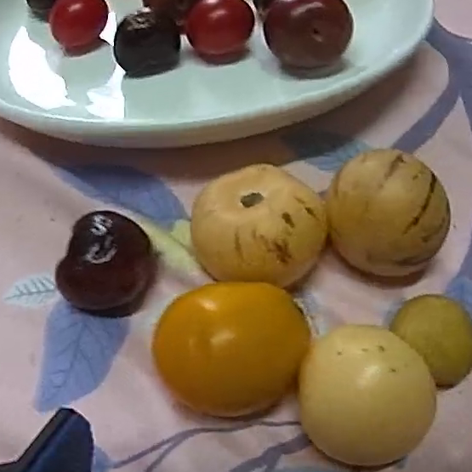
From the viewpoint of someone standing in front of the camera but facing toward the lens, on which side, right or left, does the orange tomato at <230, 346> sit relative to the pale yellow fruit at <366, 395>? Answer: Right
If I'm facing the camera, should I look to my right or left of the pale yellow fruit at <366, 395> to find the orange tomato at <230, 346>? Answer: Right
